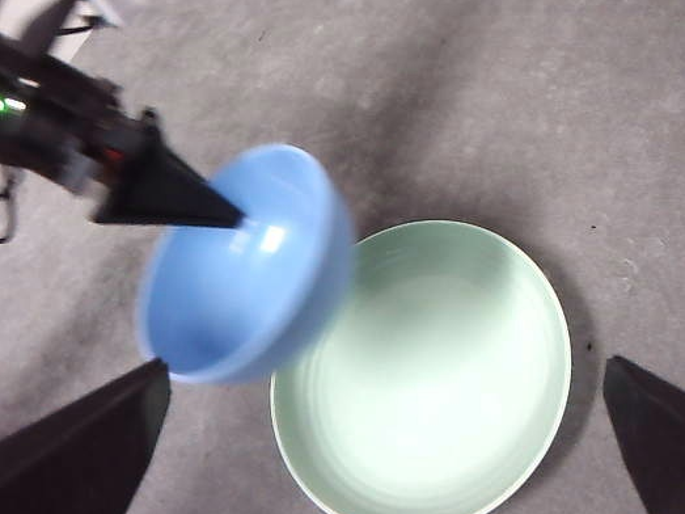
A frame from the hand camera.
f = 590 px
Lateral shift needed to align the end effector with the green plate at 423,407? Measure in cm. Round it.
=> right 2
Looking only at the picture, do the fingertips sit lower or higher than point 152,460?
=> higher
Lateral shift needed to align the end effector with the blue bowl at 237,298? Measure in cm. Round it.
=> left 10
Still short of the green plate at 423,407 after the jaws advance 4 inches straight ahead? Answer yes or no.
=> yes
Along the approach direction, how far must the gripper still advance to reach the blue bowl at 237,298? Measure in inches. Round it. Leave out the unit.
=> 9
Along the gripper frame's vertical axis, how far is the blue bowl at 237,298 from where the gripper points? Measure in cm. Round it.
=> down 10
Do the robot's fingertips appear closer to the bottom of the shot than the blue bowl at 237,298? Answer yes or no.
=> yes
